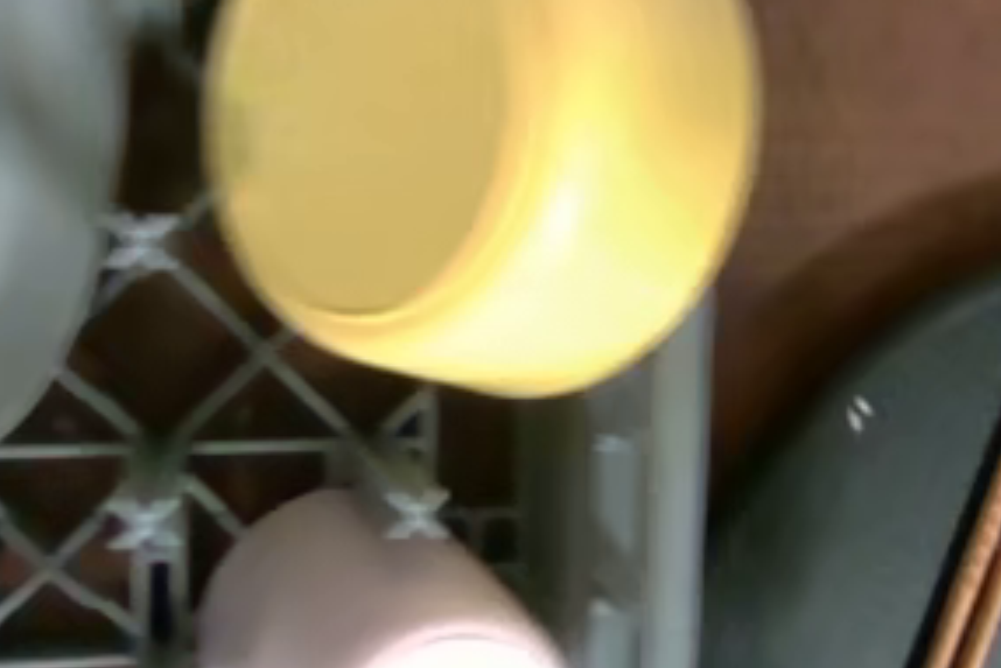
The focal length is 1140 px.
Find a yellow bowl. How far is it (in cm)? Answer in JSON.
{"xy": [484, 99], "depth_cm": 19.7}
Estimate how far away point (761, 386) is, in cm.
35.2
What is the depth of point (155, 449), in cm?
29.5
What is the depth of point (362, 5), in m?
0.212
